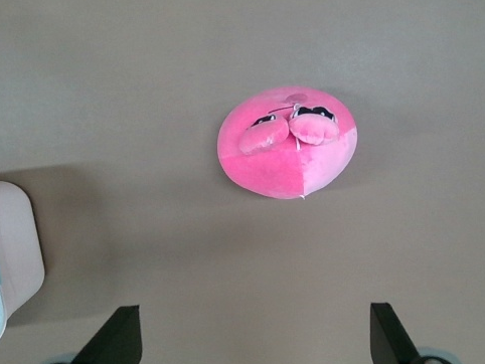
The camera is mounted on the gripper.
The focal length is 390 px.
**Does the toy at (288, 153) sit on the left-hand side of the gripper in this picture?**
No

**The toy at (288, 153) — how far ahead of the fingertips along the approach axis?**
~29.1 cm

